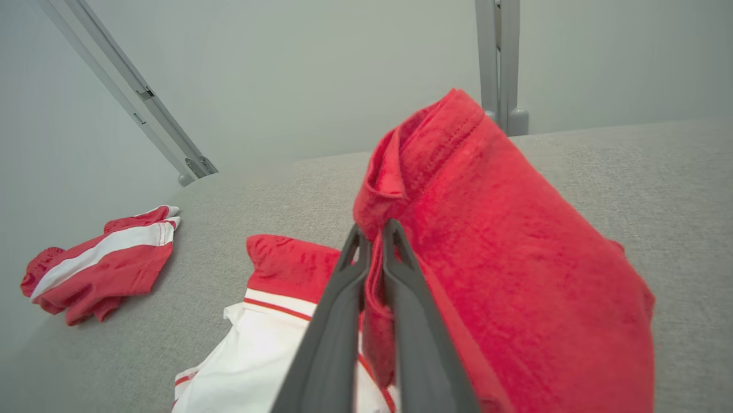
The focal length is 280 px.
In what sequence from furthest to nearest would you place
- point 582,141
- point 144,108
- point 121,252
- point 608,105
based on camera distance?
point 144,108 > point 608,105 > point 121,252 > point 582,141

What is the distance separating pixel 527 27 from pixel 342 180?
0.471m

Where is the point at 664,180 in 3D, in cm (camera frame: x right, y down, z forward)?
(24.7, -2.0, 22.4)

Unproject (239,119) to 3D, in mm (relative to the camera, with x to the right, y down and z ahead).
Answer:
(-401, -269, 882)

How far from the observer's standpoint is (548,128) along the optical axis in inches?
24.70

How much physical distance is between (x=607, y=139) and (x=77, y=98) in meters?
1.090

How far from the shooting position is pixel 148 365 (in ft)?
0.817

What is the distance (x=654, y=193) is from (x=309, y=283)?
0.286 meters

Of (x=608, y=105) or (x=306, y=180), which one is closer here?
(x=306, y=180)

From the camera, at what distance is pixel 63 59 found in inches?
25.79

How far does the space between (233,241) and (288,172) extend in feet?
0.484

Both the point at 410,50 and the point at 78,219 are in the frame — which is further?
the point at 78,219

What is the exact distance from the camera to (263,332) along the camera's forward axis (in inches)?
8.37

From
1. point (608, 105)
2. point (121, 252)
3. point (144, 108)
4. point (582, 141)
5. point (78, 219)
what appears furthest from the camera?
point (144, 108)

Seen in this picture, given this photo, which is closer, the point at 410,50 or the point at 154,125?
the point at 410,50

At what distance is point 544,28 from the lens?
20.02 inches

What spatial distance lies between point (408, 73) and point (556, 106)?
32.7cm

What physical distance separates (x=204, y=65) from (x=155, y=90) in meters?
0.263

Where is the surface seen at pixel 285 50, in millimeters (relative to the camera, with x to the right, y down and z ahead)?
(-199, -380, 685)

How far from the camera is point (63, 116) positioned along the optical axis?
2.153 ft

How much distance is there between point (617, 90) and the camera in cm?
53.5

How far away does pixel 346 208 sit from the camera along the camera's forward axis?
319 millimetres

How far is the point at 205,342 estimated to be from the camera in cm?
24.5
